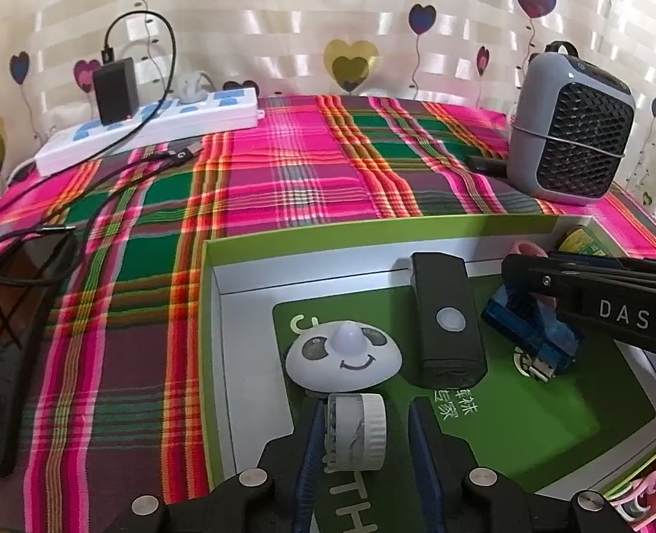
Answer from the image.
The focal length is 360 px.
In this photo, does the point at (551,155) lie less than 60 centimetres from the point the shot was taken from? (yes/no) yes
How far does the camera sit from the point at (278,440)? approx. 8.9 centimetres
Is it the point at (574,143) or the point at (356,360) that's closer to the camera? the point at (356,360)
Based on this photo, what's the distance between the point at (574,143) and the point at (551,155)? approx. 2.2 centimetres
Is it more than 10 centimetres from the camera to the point at (476,491)? (yes/no) no
Can you estimate how far the point at (356,360) is from the point at (217,276)? approx. 8.1 centimetres
Could you estimate how far the point at (438,98) is from the camera? approx. 46.2 centimetres
The point at (438,98) and the point at (476,491): distance? approx. 50.9 centimetres
